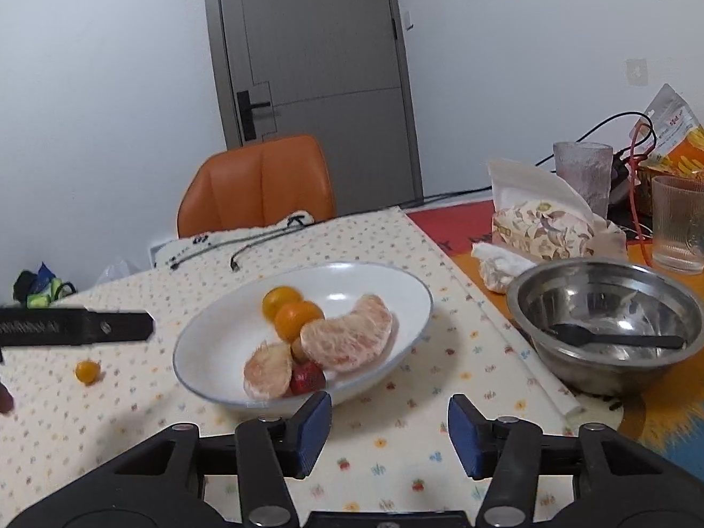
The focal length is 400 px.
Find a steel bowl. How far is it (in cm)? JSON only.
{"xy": [601, 296], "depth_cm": 28.9}
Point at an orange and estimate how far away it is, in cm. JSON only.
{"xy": [276, 298], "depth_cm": 34.9}
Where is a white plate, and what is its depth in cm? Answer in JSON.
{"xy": [214, 347], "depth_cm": 32.3}
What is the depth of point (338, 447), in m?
0.234
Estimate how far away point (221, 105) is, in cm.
154.8
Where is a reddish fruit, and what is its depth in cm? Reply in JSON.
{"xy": [309, 378], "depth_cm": 26.1}
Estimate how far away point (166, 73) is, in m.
1.405
